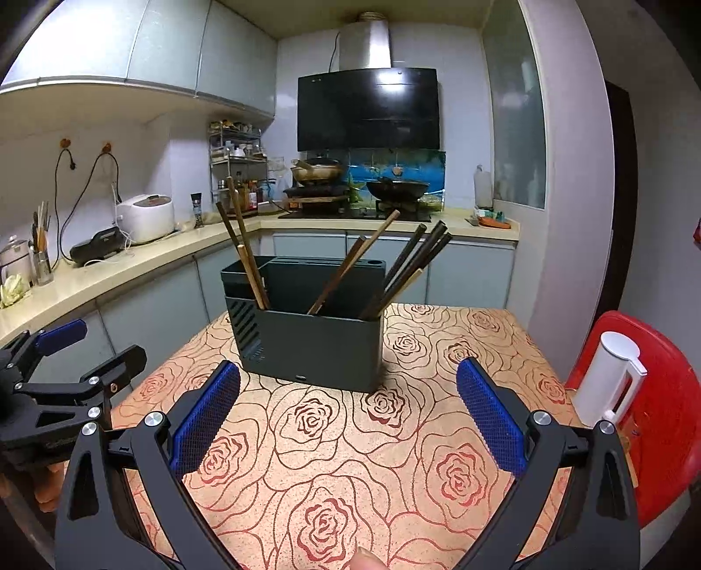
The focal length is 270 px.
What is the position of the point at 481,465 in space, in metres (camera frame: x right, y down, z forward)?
(0.144, 0.192, 0.218)

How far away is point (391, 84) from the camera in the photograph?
121.2cm

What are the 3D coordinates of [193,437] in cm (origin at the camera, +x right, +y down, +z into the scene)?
(-5.1, 4.9, 6.8)

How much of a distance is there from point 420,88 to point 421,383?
5.052 ft

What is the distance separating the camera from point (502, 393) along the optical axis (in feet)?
0.266

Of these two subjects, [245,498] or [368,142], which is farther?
[368,142]

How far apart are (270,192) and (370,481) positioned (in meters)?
1.615

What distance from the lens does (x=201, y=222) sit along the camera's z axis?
1.215 meters

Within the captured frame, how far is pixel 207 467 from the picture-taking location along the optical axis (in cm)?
21.7

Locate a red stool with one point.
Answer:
[666,439]

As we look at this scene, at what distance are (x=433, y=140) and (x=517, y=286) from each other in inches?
35.89

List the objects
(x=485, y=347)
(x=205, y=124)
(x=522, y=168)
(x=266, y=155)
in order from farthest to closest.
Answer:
1. (x=266, y=155)
2. (x=205, y=124)
3. (x=522, y=168)
4. (x=485, y=347)

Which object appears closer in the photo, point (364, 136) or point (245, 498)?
point (245, 498)

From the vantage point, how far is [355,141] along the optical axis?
4.598 ft

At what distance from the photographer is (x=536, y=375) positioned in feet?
1.110

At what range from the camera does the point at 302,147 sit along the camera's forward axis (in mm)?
1481

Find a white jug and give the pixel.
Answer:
[607,377]

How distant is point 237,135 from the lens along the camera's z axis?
1.339 meters

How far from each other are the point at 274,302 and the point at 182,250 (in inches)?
25.24
